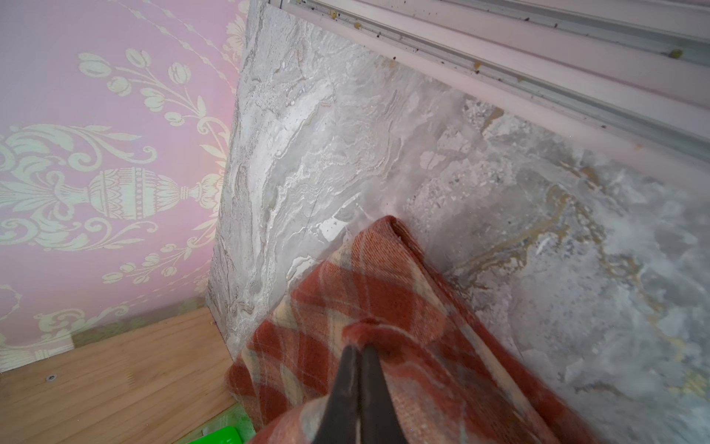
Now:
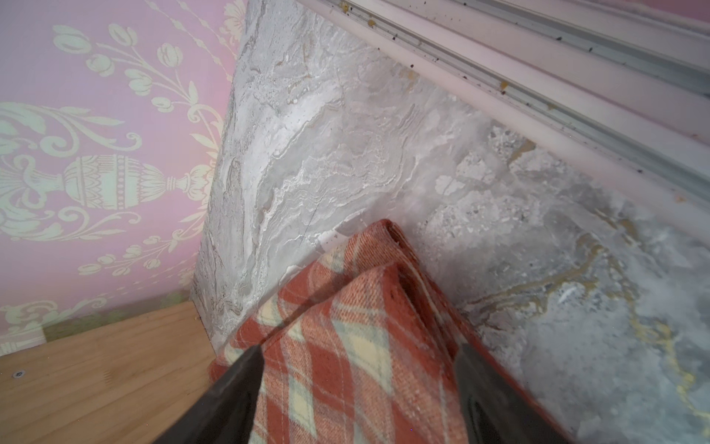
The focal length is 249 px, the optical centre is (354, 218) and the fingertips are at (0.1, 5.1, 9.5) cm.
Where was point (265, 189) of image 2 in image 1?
[269, 189]
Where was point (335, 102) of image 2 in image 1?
[328, 98]
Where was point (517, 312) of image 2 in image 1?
[501, 269]
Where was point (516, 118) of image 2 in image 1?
[487, 91]
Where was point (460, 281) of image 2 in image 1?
[449, 248]
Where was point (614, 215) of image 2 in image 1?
[576, 164]
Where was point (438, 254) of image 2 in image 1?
[426, 225]
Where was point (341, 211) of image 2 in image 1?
[338, 198]
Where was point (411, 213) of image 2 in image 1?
[401, 190]
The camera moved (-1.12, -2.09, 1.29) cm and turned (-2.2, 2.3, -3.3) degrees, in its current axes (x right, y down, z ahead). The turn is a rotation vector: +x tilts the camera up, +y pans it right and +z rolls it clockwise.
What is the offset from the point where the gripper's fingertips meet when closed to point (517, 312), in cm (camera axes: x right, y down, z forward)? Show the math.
In image 1: (501, 269)
Lens distortion: small
Corrected for the turn = (501, 269) rotated by (2.2, -2.3, 3.3) degrees = (484, 266)
Parallax in y = 266 − 312 = -46 px
Pixels from centre = 266 − 218 = 48 px
Depth = (focal length × move down − pixels from centre × move ahead) ÷ parallax = (249 × (-2.09) − 48 × 1.29) ÷ (-46) = (-520.41 − 61.92) ÷ (-46) = -582.33 ÷ (-46) = 12.7 cm
Right of the camera ≈ 8.3 cm
Down from the camera ≈ 4.5 cm
From the fingertips = (right, down, depth) − fingertips = (8.3, 4.5, 12.7) − (0.1, 5.1, 9.5) = (8.2, -0.6, 3.2) cm
Between the fingers? no
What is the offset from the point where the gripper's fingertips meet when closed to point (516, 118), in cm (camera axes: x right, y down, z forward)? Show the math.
In image 1: (487, 91)
Lens distortion: small
Corrected for the turn = (487, 91) rotated by (2.2, -2.3, 3.3) degrees = (484, 89)
Parallax in x = 484 − 516 = -32 px
Pixels from centre = 484 − 354 = 130 px
Depth = (focal length × move right − pixels from centre × move ahead) ÷ parallax = (249 × (-1.12) − 130 × 1.29) ÷ (-32) = (-278.88 − 167.7) ÷ (-32) = -446.58 ÷ (-32) = 14.0 cm
Right of the camera ≈ 9.1 cm
Down from the camera ≈ -5.2 cm
From the fingertips = (right, down, depth) − fingertips = (9.1, -5.2, 14.0) − (0.1, 5.1, 9.5) = (9.0, -10.3, 4.5) cm
Between the fingers? no
